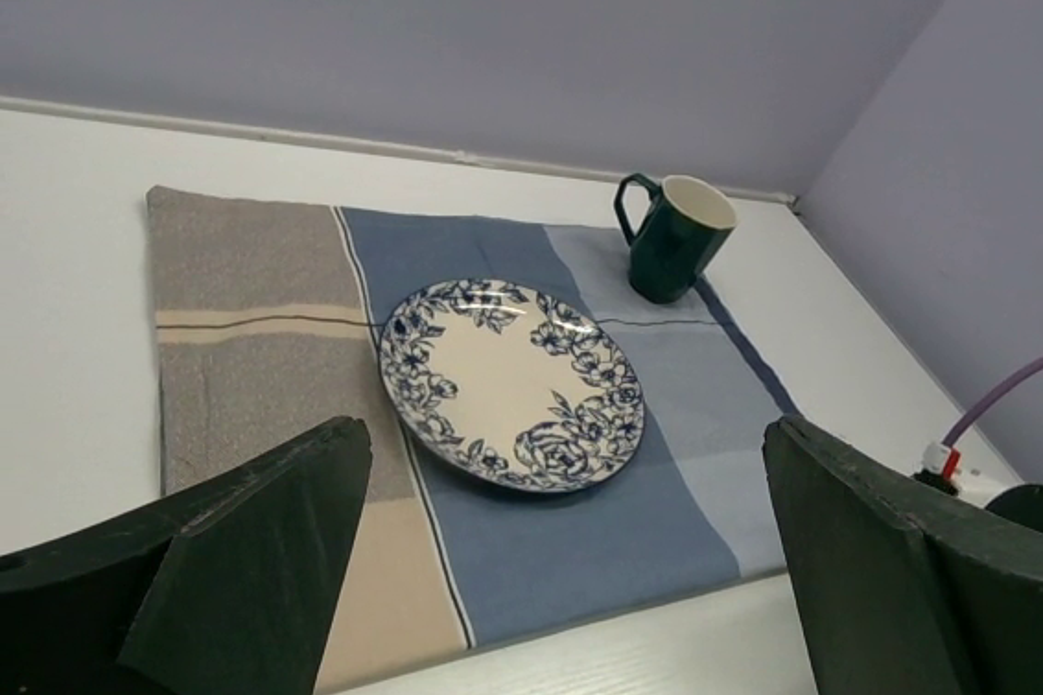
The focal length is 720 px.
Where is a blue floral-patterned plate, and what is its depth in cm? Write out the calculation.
Location: (509, 384)
Opposite edges: (388, 323), (636, 447)
Span in pixels = sqrt((636 - 388)**2 + (447 - 323)**2) = 277 px
True span ~ 21.3 cm
Depth = focal length * true span / span in pixels = 720 * 21.3 / 277 = 55.4 cm
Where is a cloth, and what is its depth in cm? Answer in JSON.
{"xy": [277, 292], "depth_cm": 53.9}
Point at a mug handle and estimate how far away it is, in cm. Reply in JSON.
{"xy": [649, 185], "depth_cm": 72.4}
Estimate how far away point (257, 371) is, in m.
0.484
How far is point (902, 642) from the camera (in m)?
0.086
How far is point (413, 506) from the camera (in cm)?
46.3
